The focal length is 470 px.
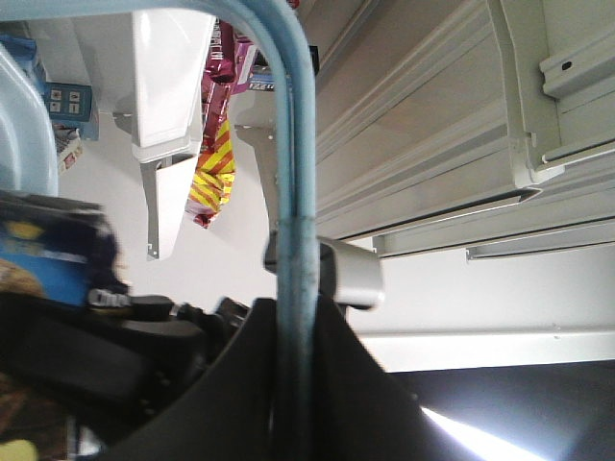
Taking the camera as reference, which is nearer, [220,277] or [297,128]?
[297,128]

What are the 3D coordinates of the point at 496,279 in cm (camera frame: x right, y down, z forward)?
(65.3, 23.1, 153.4)

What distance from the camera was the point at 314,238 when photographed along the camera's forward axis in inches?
4.32

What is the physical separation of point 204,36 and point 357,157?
0.561 meters

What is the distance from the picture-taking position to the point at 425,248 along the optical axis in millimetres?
1097

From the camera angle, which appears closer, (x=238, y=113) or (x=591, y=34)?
(x=591, y=34)

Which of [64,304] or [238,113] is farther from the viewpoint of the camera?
[238,113]

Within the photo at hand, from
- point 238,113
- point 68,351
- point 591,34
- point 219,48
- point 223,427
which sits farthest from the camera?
point 238,113

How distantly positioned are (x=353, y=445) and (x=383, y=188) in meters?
0.605

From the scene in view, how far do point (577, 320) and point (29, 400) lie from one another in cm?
182.5

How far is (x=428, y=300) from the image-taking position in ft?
4.777

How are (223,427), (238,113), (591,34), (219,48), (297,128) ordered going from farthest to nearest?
(238,113) → (219,48) → (591,34) → (297,128) → (223,427)

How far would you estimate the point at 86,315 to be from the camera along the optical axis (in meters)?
0.196

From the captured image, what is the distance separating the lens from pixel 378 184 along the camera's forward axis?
0.672 m

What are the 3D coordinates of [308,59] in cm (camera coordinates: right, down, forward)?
(0.3, -3.4, 10.5)

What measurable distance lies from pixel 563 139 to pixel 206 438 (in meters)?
0.403

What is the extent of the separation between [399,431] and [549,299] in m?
1.769

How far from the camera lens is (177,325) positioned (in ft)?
0.692

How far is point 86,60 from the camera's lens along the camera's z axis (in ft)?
2.941

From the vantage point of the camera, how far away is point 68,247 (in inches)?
8.02

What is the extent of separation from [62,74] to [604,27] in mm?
929

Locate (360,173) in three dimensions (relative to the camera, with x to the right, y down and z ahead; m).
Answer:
(0.101, -0.055, 0.726)

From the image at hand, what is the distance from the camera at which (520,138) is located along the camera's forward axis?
385 mm
